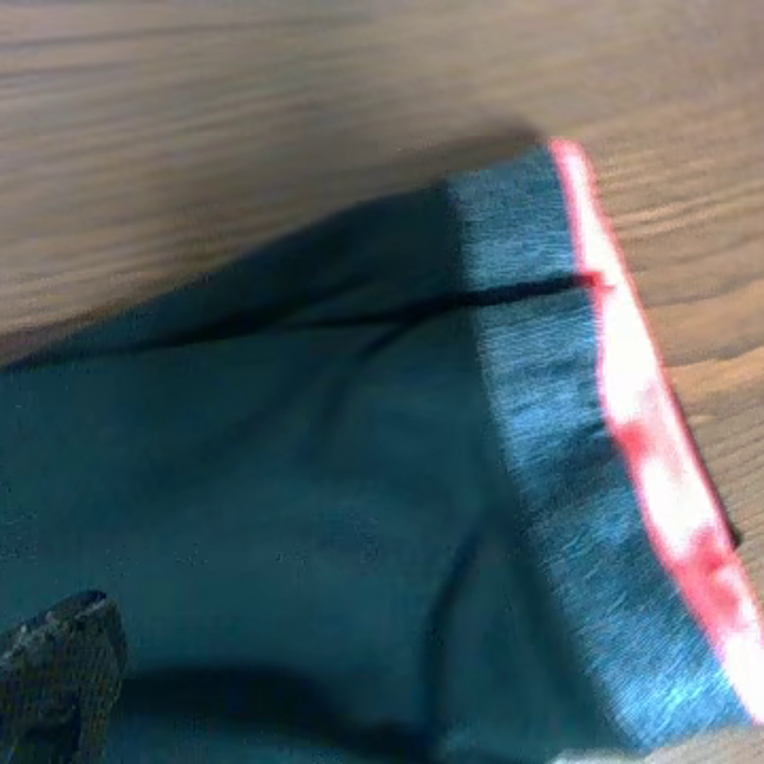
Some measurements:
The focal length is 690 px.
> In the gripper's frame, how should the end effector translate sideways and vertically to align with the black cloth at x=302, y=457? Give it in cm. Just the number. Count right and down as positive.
[-4.7, 4.4]
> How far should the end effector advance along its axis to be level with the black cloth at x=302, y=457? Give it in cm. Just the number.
11.4
